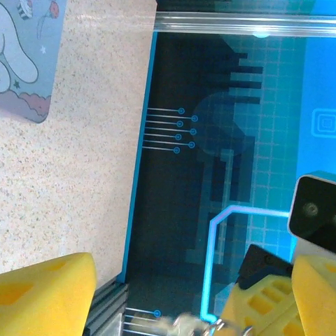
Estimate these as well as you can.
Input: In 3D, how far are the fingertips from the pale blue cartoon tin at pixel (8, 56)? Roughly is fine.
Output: About 19 cm.
